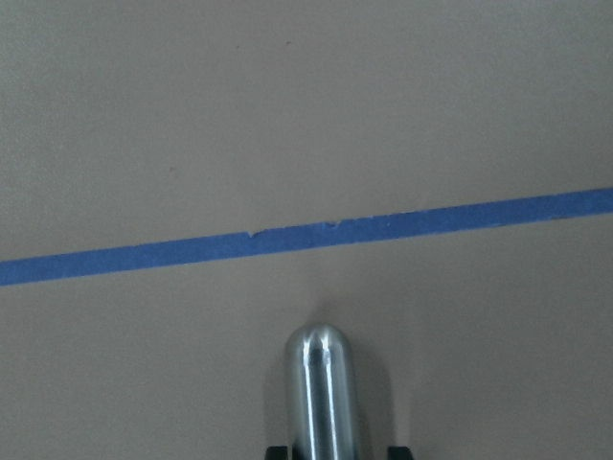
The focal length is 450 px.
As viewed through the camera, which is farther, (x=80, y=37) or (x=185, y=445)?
(x=80, y=37)

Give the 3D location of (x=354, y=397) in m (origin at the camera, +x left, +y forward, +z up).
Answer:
(-0.017, 0.160, -0.059)

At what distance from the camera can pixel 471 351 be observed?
0.541 feet

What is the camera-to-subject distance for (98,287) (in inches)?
6.81

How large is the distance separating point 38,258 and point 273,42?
12.7 cm

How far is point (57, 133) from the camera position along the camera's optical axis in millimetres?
181

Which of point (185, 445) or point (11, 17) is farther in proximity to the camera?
point (11, 17)

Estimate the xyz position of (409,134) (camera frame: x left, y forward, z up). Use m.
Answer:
(-0.040, 0.175, 0.039)

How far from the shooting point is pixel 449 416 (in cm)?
16.3

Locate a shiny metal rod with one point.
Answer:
(326, 393)

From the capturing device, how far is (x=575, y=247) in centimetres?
16.8

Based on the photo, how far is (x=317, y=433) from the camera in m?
0.15

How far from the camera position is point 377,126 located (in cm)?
17.6

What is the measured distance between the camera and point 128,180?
0.18 metres

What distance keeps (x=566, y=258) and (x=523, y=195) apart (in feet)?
0.09

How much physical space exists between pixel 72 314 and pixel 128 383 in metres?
0.04

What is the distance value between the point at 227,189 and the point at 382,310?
7.6 cm
